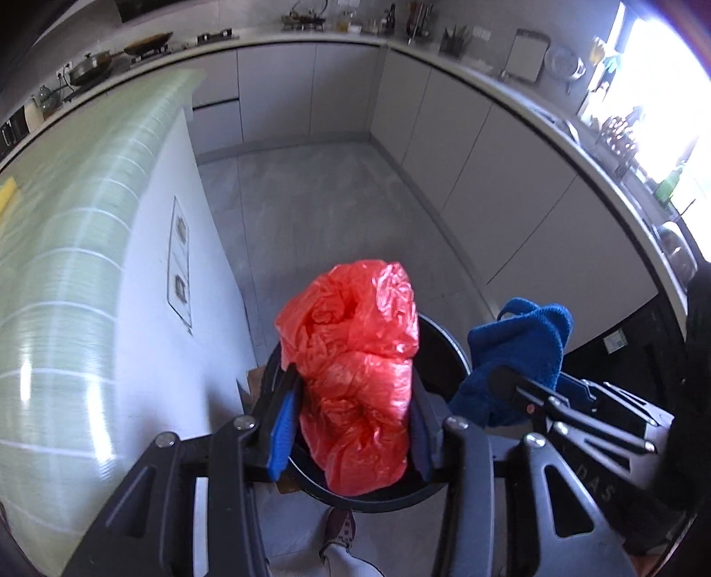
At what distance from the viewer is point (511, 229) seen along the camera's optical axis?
871mm

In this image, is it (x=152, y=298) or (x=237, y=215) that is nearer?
(x=152, y=298)

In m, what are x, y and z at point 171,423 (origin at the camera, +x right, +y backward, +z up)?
(-0.138, -0.166, -0.095)

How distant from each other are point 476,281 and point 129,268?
127.2 centimetres

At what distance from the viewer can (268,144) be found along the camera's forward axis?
4.910ft

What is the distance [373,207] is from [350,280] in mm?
1357

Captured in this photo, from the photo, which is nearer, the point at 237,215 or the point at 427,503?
the point at 427,503

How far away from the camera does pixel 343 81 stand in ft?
3.998

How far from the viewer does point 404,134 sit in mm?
1291

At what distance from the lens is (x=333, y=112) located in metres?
1.418

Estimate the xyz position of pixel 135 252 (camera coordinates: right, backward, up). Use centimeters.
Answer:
(-17.4, -17.1, 4.1)

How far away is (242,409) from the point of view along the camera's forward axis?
0.441m

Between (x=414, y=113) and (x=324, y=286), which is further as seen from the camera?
(x=414, y=113)

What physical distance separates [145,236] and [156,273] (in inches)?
1.50

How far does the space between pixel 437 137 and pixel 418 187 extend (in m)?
0.339

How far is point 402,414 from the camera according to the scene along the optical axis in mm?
86

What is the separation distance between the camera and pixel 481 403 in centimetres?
13.1

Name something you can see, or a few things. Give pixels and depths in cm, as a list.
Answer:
- crumpled red plastic bag [356, 373]: 8.7 cm
- blue cloth [520, 346]: 12.4 cm
- open black trash bin [445, 351]: 30.8 cm
